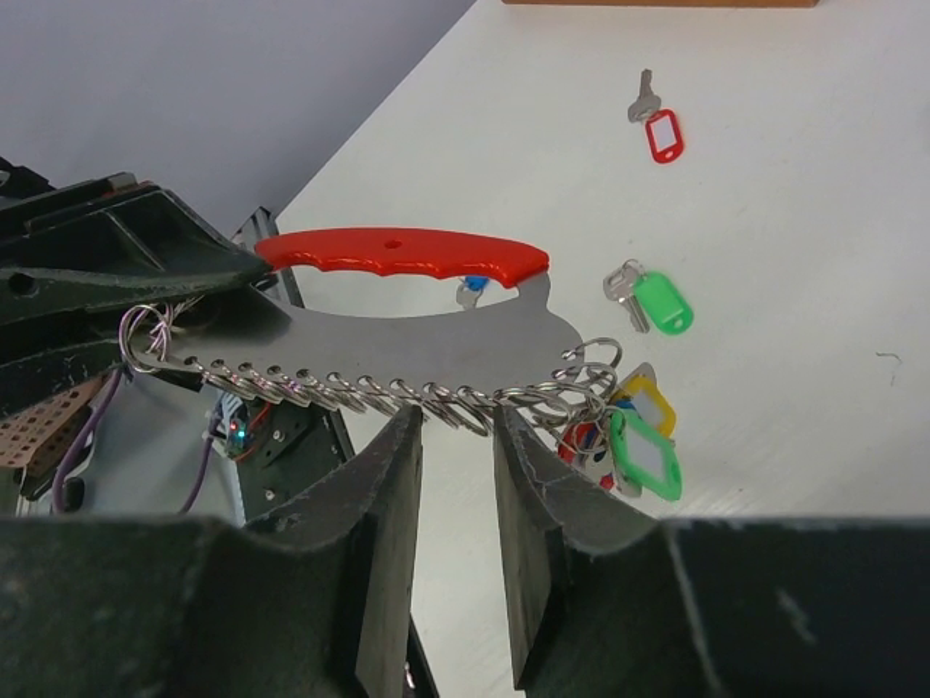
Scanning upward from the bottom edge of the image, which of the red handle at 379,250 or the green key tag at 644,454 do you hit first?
The green key tag

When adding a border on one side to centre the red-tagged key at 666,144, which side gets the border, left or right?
Right

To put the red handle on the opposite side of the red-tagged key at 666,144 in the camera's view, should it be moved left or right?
Right

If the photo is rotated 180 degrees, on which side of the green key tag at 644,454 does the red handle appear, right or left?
Right

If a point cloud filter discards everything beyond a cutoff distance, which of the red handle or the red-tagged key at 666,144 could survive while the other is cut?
The red handle

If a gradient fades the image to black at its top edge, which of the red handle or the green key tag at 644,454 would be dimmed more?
The red handle

